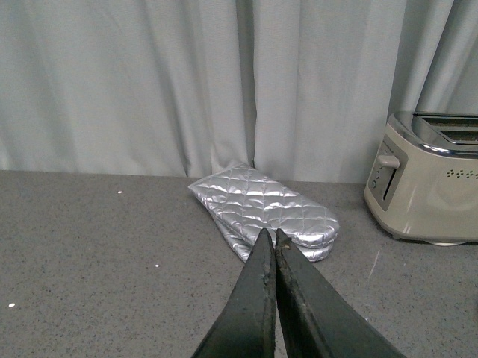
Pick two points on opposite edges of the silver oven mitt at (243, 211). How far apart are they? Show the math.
True size ≈ 27.6 cm
Opposite edges: (192, 184), (325, 256)
Size in the image = √((325 - 192)² + (256 - 184)²) = 151 px
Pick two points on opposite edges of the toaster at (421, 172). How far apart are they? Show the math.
True size ≈ 22.5 cm
Opposite edges: (421, 112), (421, 239)
Size in the image = 239 - 112 = 127 px
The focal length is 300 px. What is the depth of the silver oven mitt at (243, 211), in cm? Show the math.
Depth = focal length · true size / size in the image = 300 · 27.6 / 151 = 54.8 cm
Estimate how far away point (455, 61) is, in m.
0.53
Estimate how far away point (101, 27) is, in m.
0.51
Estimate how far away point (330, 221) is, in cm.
47.7
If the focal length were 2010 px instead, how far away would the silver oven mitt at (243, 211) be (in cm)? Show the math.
Depth = focal length · true size / size in the image = 2010 · 27.6 / 151 = 367.4 cm
